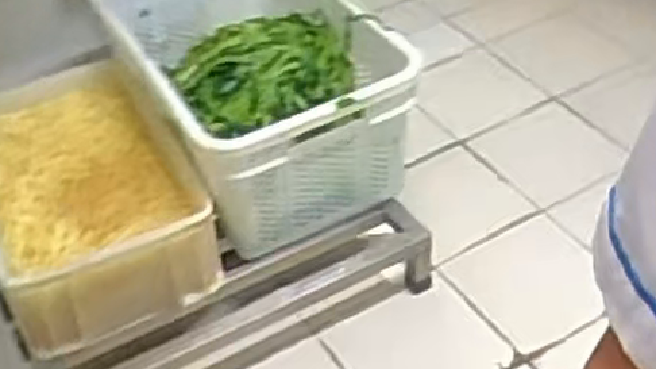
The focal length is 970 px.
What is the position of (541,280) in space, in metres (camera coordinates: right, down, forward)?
(0.433, 0.194, 1.957)

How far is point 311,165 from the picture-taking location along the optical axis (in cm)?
178.9

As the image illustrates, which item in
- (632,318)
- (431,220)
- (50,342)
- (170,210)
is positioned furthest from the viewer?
(431,220)

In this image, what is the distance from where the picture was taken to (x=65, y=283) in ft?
5.368

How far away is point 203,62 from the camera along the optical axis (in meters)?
2.014

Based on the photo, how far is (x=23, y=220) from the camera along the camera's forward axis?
174.5cm

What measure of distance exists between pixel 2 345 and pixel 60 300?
2.125 ft

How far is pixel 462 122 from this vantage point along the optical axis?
7.879 feet

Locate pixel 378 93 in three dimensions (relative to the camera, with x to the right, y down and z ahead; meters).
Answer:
(0.090, -0.161, 1.724)

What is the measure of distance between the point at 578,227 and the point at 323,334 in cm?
61.1

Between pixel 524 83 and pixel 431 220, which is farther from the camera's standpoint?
pixel 524 83

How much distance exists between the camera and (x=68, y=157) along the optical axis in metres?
1.939

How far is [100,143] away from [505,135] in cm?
98.1

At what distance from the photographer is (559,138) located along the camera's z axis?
234.8cm

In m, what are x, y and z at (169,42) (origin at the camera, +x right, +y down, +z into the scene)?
(-0.366, -0.328, 2.244)

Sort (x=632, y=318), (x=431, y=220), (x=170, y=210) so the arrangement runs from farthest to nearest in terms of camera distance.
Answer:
1. (x=431, y=220)
2. (x=170, y=210)
3. (x=632, y=318)

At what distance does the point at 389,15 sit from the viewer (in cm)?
288.0

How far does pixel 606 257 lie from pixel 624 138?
204.0 centimetres

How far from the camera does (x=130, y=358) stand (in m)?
1.759

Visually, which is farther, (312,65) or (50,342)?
(312,65)

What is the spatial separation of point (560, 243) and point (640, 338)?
169.9 cm

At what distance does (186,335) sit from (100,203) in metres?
0.303

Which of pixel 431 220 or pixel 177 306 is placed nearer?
pixel 177 306
